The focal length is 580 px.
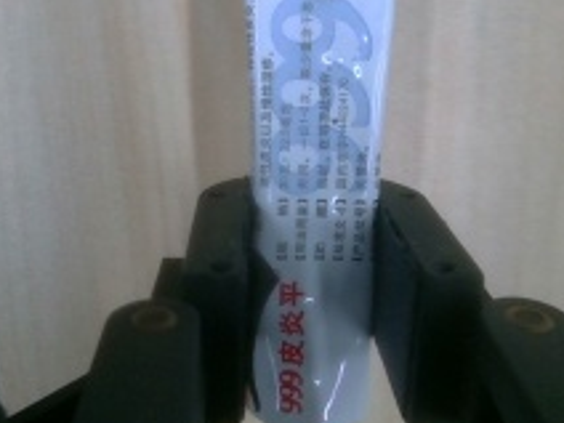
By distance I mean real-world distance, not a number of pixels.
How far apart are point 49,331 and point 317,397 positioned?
0.077 metres

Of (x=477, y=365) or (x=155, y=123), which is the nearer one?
(x=477, y=365)

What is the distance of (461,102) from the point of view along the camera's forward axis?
12.8 centimetres

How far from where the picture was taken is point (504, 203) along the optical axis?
0.137 meters

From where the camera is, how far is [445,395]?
0.253 ft

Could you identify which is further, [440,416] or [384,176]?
[384,176]

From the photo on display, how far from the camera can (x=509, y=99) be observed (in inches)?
5.09

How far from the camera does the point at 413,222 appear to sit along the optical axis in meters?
0.084

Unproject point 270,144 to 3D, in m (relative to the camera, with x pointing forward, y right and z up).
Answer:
(0.078, -0.002, 0.009)

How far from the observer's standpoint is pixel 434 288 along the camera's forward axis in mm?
72

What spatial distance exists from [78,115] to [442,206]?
84 millimetres

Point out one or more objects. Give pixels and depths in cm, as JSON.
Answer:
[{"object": "white ointment tube", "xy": [315, 134], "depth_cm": 7.7}]

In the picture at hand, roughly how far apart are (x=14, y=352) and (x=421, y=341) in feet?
0.332

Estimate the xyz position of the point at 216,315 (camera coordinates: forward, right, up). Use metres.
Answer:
(0.074, -0.008, -0.013)

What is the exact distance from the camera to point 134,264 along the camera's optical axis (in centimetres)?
13.1

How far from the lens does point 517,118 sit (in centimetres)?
13.1
